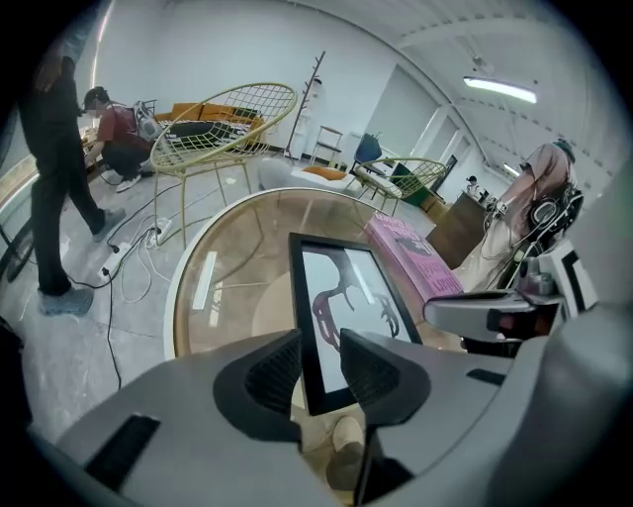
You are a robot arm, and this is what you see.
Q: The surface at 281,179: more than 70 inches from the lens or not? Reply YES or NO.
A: NO
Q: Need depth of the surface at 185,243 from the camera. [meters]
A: about 0.40 meters
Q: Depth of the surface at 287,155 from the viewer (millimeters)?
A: about 2281 millimeters
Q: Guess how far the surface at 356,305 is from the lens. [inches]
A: about 5 inches
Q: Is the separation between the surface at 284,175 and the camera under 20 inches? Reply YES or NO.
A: NO
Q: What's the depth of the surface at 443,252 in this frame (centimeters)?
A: about 110 centimeters
